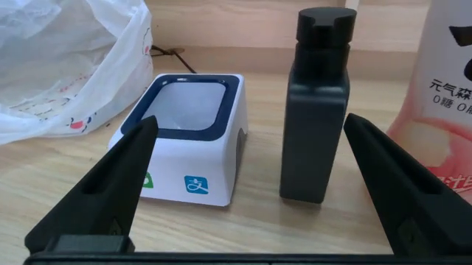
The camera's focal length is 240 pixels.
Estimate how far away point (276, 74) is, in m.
0.40
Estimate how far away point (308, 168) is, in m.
0.17
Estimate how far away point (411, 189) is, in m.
0.08
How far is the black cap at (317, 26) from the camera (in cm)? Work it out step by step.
True span: about 2.7 cm
Edges: (297, 26), (353, 28)
Apparent span = sqrt((353 - 297)^2 + (28 - 26)^2) = 56 px
Depth = focal length * true span / apparent span = 240 * 2.7 / 56 = 11.6 cm
